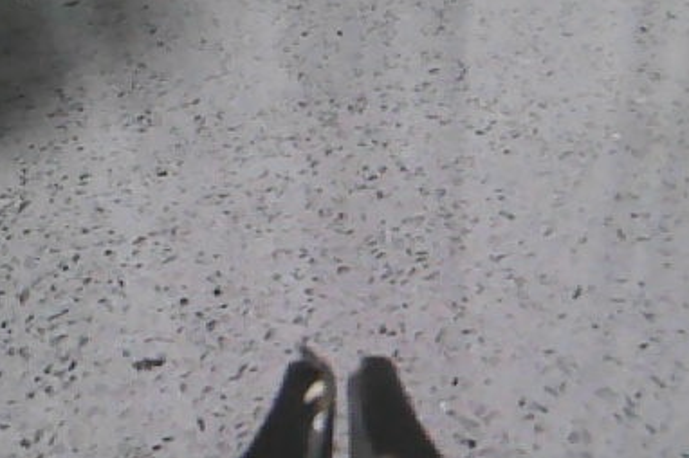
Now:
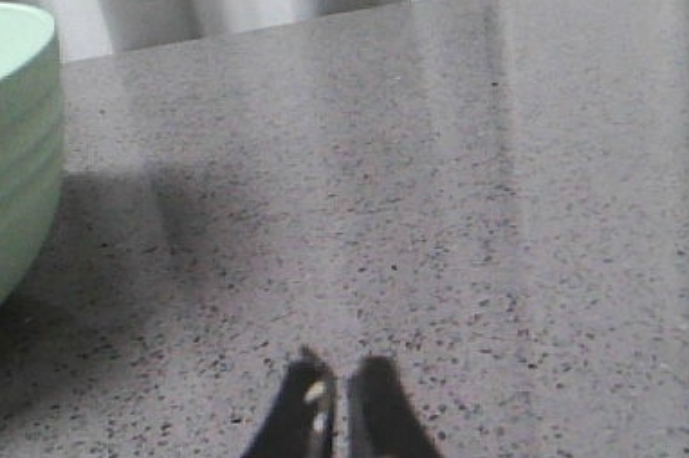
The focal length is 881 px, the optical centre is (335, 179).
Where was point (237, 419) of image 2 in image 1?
[163, 172]
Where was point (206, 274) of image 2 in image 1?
[134, 31]
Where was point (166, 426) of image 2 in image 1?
[85, 176]
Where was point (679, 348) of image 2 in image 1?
[633, 120]
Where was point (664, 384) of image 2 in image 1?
[615, 154]
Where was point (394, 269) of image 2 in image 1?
[339, 34]
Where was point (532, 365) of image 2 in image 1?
[480, 131]
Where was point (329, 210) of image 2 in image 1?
out of view
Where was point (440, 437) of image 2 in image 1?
[378, 196]
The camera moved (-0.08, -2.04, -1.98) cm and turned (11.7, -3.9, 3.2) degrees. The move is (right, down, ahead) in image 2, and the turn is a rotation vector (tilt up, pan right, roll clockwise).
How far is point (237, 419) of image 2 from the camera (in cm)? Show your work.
Match in image 1: (163, 172)
Lens distortion: small
With the camera's turn undone = (163, 172) rotated by (-11.7, 3.9, -3.2) degrees = (227, 361)
Parallax in y = 361 - 419 = -58 px
Pixels from centre = 361 - 179 = 182 px
Depth = (focal length * move down - pixels from centre * move ahead) / parallax = (881 * (-2.04) - 182 * (-1.98)) / (-58) = (-1797.24 - (-360.36)) / (-58) = -1436.88 / (-58) = 24.8 cm
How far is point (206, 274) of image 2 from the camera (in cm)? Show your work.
Match in image 1: (134, 31)
Lens distortion: small
With the camera's turn undone = (134, 31) rotated by (-11.7, 3.9, -3.2) degrees = (196, 222)
Parallax in y = 222 - 274 = -52 px
Pixels from centre = 222 - 179 = 43 px
Depth = (focal length * move down - pixels from centre * move ahead) / parallax = (881 * (-2.04) - 43 * (-1.98)) / (-52) = (-1797.24 - (-85.14)) / (-52) = -1712.1 / (-52) = 32.9 cm
